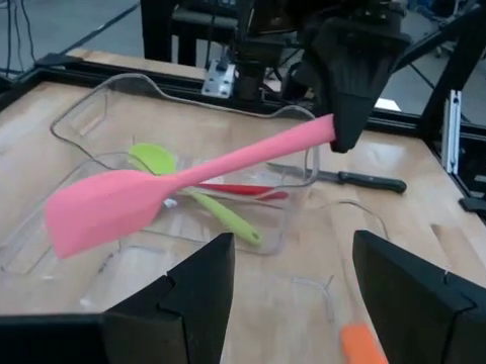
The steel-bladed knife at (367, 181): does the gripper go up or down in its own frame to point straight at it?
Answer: down
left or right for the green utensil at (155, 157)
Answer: left
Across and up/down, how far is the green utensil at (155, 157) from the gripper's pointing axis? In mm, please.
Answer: 145 left, then 53 down
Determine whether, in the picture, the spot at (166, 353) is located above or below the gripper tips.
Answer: below
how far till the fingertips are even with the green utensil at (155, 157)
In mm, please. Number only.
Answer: 307
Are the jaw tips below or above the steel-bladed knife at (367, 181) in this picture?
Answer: below
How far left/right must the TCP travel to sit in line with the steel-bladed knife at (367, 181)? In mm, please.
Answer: 150 right
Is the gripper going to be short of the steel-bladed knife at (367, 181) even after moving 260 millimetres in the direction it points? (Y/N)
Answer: Y
